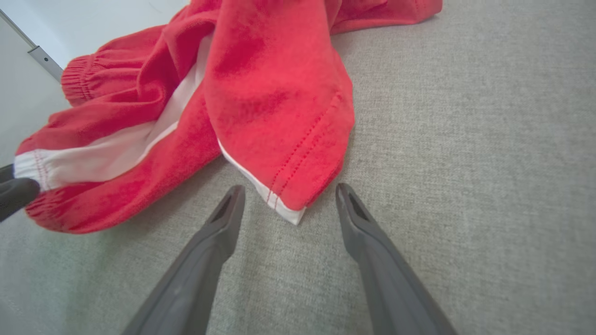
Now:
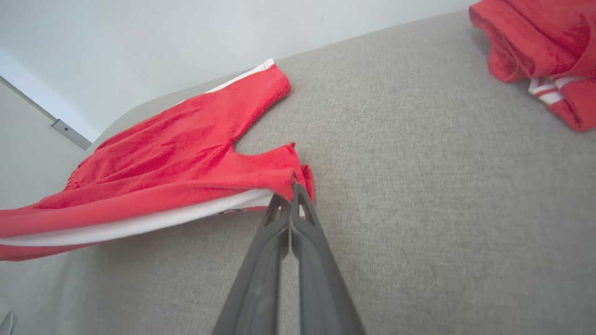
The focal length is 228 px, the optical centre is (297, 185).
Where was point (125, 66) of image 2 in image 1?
out of view
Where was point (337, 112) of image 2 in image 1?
[460, 27]
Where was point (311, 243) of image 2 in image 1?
on the gripper
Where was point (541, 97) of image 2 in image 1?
out of view
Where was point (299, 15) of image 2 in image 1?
out of view
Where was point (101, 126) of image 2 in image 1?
hidden
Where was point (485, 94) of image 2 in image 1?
out of view
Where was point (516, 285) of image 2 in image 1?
out of view
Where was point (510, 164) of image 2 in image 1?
out of view
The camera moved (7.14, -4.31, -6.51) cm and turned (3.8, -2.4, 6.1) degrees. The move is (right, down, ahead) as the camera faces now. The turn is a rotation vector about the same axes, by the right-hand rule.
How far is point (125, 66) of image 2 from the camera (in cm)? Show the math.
Match in image 1: out of view, so can't triangulate
Depth ~ 68.2 cm
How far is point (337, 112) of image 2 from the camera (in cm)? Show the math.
Match in image 1: (460, 27)
Lens distortion: too large to triangulate
Depth ~ 22.4 cm
